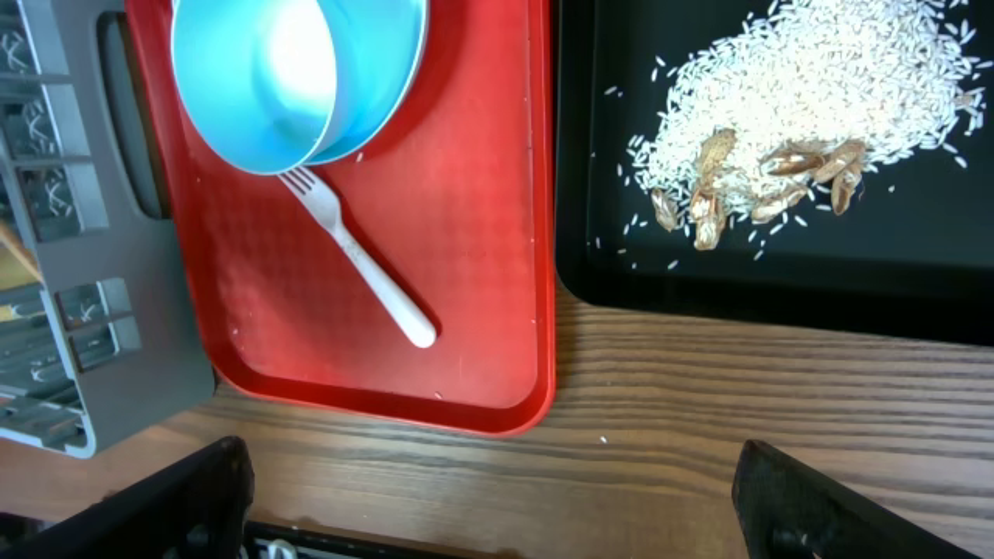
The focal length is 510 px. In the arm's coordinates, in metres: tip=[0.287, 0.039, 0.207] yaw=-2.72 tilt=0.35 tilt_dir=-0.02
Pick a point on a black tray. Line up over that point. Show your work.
Black tray: at (886, 270)
Spot straight below the gripper: (611, 240)
Error right in the image ≈ 0.136 m
Error up in the image ≈ -0.005 m
Image right, in the arm's axes = (cos(yaw), sin(yaw)) = (cos(-2.72), sin(-2.72)) = (-0.912, -0.409)
Image up, in the arm's axes = (-sin(yaw), cos(yaw)) = (0.409, -0.912)
Move = error right * image right + error up * image up = 0.136 * (-0.912, -0.409) + (-0.005) * (0.409, -0.912) = (-0.126, -0.051) m
Target = tip + move = (0.287, 0.039) + (-0.126, -0.051) = (0.161, -0.012) m
Distance to move = sqrt((-0.126)^2 + (-0.051)^2) = 0.136 m
Already lined up (within 0.02 m)? 0.136 >= 0.02, so no
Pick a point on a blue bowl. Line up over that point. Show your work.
Blue bowl: at (291, 69)
Spot straight below the gripper: (611, 240)
Error right in the image ≈ -0.213 m
Error up in the image ≈ 0.101 m
Image right, in the arm's axes = (cos(yaw), sin(yaw)) = (cos(-2.72), sin(-2.72)) = (-0.912, -0.409)
Image up, in the arm's axes = (-sin(yaw), cos(yaw)) = (0.409, -0.912)
Move = error right * image right + error up * image up = -0.213 * (-0.912, -0.409) + 0.101 * (0.409, -0.912) = (0.236, -0.005) m
Target = tip + move = (0.287, 0.039) + (0.236, -0.005) = (0.523, 0.034) m
Distance to move = sqrt(0.236^2 + (-0.005)^2) = 0.236 m
Already lined up (within 0.02 m)? 0.236 >= 0.02, so no
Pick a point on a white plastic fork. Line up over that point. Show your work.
White plastic fork: at (316, 194)
Spot straight below the gripper: (611, 240)
Error right in the image ≈ -0.200 m
Error up in the image ≈ 0.018 m
Image right, in the arm's axes = (cos(yaw), sin(yaw)) = (cos(-2.72), sin(-2.72)) = (-0.912, -0.409)
Image up, in the arm's axes = (-sin(yaw), cos(yaw)) = (0.409, -0.912)
Move = error right * image right + error up * image up = -0.200 * (-0.912, -0.409) + 0.018 * (0.409, -0.912) = (0.190, 0.065) m
Target = tip + move = (0.287, 0.039) + (0.190, 0.065) = (0.477, 0.104) m
Distance to move = sqrt(0.190^2 + 0.065^2) = 0.201 m
Already lined up (within 0.02 m)? 0.201 >= 0.02, so no
